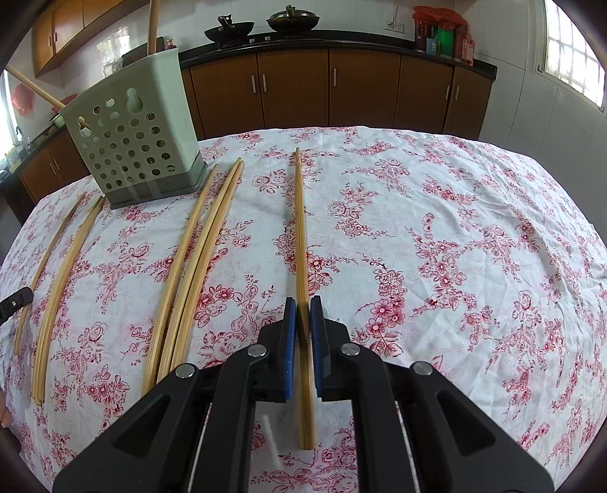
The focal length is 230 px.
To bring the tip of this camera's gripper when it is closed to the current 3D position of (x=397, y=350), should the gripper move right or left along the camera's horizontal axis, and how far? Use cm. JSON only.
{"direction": "right", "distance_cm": 5.0}

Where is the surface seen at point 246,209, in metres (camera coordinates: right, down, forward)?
(-0.047, -0.030, 0.189)

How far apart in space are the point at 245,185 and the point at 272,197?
35 millimetres

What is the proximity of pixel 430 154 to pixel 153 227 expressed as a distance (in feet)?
1.077

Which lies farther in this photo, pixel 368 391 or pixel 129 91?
pixel 129 91

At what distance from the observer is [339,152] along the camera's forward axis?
251 millimetres

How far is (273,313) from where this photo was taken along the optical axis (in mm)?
129

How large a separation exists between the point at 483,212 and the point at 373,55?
1242mm

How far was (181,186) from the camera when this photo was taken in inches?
8.14

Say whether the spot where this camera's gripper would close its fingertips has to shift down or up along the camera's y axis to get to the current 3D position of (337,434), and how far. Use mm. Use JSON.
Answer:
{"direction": "down", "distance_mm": 53}

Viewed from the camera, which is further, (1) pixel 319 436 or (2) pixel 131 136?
(2) pixel 131 136

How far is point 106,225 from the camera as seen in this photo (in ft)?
0.620

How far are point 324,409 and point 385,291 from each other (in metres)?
0.078

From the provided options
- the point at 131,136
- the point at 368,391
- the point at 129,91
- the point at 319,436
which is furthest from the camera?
the point at 131,136

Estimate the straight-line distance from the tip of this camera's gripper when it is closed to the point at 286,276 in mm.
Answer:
27

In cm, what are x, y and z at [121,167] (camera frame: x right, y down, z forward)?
(-18.3, -8.0, 17.3)

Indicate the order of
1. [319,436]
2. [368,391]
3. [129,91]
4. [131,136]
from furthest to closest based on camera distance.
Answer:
[131,136] > [129,91] > [319,436] > [368,391]

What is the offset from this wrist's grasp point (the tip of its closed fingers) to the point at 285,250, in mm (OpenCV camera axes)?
(-13, -33, 30)

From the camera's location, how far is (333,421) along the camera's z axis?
8.9 cm

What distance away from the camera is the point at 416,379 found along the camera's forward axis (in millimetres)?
56

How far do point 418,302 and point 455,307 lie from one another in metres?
0.027

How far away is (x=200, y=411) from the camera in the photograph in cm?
5.3

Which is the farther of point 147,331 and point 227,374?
point 147,331

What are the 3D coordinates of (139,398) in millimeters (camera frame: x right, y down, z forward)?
(-96, 89, 89)

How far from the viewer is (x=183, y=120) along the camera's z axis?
17.4cm

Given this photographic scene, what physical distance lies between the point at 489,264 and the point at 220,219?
0.218 m

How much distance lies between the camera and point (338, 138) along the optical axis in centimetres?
27.6
